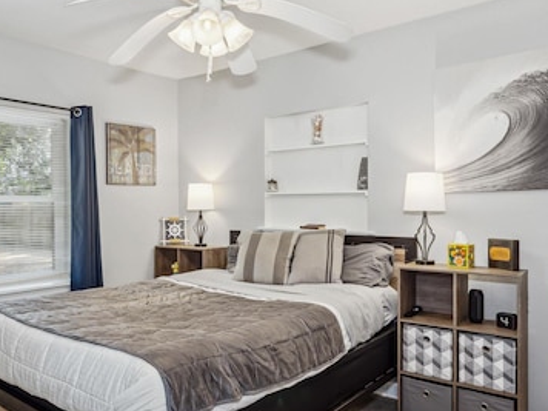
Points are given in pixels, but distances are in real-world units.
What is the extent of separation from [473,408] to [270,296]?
1.27 metres

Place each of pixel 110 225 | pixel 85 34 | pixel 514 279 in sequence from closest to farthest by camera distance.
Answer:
1. pixel 514 279
2. pixel 85 34
3. pixel 110 225

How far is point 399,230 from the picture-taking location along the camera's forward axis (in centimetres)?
346

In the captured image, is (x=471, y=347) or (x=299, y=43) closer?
(x=471, y=347)

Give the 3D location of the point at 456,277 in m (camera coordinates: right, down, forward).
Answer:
(1.03, 0.41, 2.82)

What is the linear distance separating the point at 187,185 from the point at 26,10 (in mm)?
2146

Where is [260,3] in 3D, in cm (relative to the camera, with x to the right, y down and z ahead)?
(-6, -91, 222)

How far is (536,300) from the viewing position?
2.94 metres

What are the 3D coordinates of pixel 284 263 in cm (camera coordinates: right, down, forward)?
(6, 40, 330)

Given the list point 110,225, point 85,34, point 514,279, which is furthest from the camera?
point 110,225

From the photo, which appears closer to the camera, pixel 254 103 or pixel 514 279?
pixel 514 279

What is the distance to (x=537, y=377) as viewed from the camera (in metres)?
2.93

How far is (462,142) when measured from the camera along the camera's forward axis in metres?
3.16

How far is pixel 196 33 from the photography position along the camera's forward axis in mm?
2223

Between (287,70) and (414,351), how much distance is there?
2378mm

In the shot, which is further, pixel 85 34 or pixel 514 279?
pixel 85 34

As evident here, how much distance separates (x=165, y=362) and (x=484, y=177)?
230 cm

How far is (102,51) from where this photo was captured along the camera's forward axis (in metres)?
3.88

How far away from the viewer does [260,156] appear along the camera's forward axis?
422 centimetres

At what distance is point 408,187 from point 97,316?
76.7 inches

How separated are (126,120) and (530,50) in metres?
3.16

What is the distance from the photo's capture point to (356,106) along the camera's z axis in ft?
12.1

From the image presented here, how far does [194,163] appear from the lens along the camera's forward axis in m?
4.70
